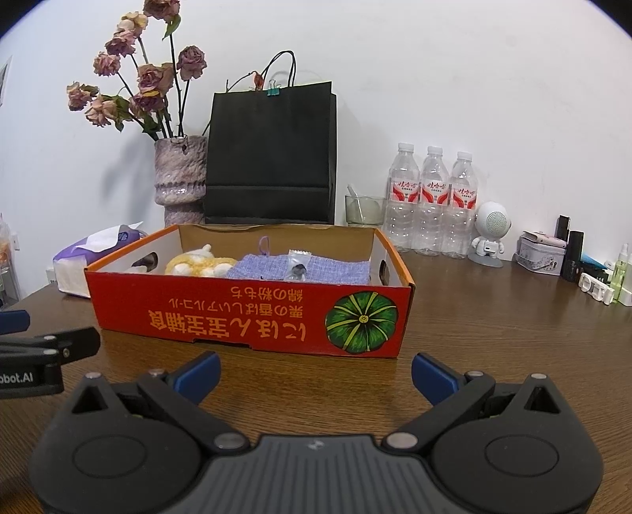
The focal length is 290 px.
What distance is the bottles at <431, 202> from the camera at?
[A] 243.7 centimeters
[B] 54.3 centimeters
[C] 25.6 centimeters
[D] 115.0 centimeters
B
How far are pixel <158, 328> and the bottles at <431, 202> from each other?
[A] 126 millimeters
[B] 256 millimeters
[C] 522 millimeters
C
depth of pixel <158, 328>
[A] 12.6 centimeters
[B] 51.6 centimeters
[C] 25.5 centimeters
C
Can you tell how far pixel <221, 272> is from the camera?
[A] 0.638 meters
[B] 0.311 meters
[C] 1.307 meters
B
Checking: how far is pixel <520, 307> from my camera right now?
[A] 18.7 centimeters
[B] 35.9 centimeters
B
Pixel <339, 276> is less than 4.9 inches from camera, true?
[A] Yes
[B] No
B
